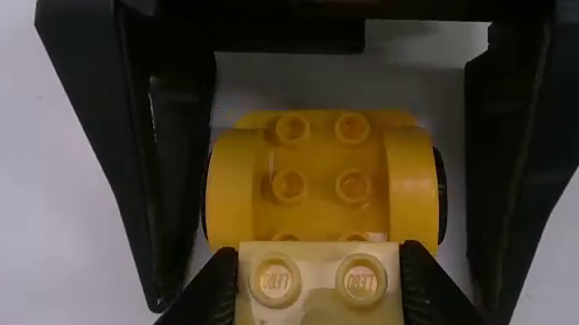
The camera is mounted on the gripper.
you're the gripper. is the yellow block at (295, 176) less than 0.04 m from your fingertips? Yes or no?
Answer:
yes
